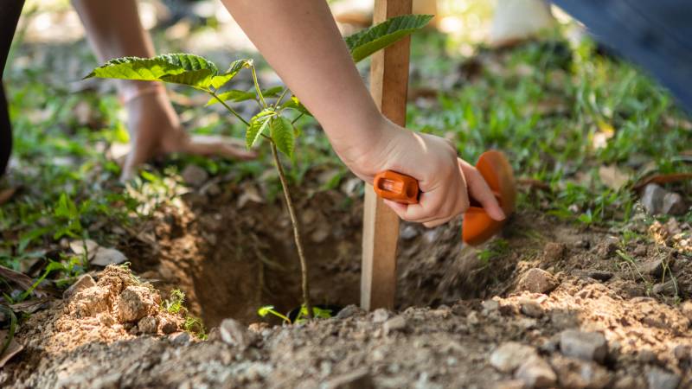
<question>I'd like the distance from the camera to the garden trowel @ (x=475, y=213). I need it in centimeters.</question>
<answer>approx. 115.1 centimeters</answer>
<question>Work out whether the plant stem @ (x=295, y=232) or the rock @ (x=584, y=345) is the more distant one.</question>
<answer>the plant stem</answer>
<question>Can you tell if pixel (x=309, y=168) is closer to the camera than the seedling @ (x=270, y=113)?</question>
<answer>no</answer>
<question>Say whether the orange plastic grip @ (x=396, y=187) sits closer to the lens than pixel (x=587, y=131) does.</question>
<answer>yes</answer>
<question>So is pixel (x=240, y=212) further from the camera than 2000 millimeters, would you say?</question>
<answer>no</answer>
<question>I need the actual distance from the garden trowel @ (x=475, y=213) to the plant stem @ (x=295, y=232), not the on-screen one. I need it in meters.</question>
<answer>approx. 0.199 meters</answer>
